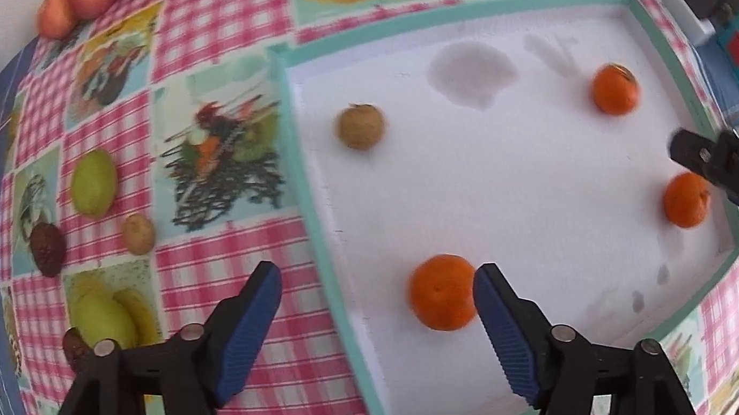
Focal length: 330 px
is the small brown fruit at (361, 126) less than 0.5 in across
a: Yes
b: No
b
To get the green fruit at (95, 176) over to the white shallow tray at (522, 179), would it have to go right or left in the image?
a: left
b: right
b
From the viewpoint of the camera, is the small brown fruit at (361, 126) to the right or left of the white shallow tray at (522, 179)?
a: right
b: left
b
